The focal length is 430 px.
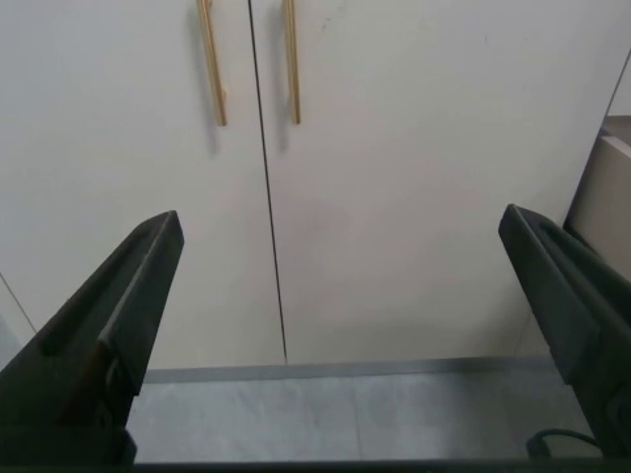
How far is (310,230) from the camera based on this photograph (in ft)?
1.936

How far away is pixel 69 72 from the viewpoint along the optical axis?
0.459 meters

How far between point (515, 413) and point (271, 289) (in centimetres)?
52.3

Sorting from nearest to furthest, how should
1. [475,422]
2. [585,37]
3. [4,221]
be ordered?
[585,37] → [4,221] → [475,422]

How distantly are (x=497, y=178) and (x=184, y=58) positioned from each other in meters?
0.401

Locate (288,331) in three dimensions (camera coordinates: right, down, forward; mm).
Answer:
(-48, 158, 709)

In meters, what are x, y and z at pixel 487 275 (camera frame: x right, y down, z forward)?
(0.257, 0.059, 0.652)

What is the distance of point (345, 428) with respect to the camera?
772 mm

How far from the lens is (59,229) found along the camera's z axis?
57.4 centimetres

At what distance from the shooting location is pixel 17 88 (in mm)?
467

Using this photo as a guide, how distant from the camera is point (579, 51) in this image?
467 millimetres

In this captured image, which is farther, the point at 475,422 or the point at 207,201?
the point at 475,422

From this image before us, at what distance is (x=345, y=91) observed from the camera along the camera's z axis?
481mm

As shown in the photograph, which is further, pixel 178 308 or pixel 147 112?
pixel 178 308

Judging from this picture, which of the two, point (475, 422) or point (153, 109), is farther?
point (475, 422)

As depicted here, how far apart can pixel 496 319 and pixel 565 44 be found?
424 mm

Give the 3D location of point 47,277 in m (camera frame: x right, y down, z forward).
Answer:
(-0.396, 0.061, 0.623)

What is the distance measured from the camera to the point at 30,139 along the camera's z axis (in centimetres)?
50.1

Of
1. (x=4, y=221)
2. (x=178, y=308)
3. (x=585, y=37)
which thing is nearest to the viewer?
(x=585, y=37)

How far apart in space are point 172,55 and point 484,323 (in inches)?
23.86

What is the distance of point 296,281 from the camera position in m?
0.645

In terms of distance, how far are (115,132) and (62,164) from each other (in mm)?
87

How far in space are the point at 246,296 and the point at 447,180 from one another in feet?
1.103
